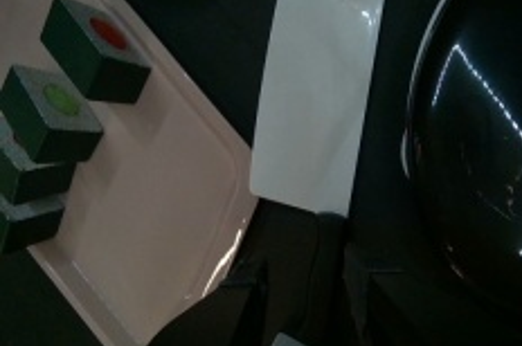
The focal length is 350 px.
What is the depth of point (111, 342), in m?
0.25
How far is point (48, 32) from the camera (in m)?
0.18
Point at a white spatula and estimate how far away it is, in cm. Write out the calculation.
Position in the image: (313, 75)
Edge pixels: (265, 60), (370, 77)
Apparent span = sqrt((370 - 265)**2 + (77 - 60)**2) = 106 px
True span ~ 5.4 cm
Depth = focal length * true span / apparent span = 350 * 5.4 / 106 = 17.8 cm
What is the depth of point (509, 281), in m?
0.16
